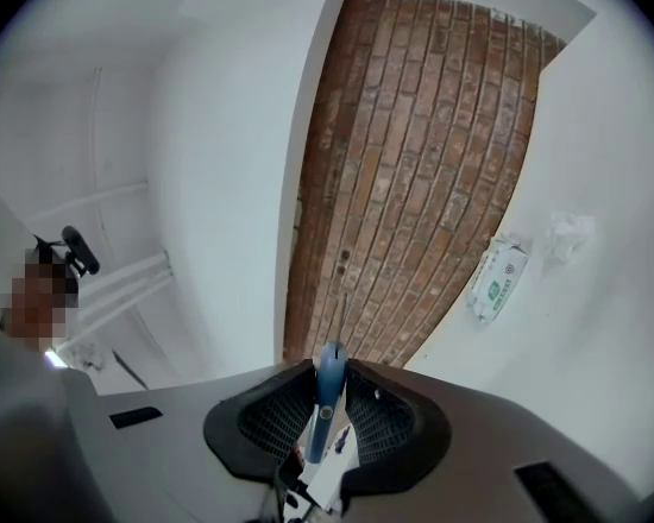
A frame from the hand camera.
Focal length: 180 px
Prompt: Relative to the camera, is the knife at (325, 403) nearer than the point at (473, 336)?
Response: Yes

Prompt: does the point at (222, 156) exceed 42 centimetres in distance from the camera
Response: Yes

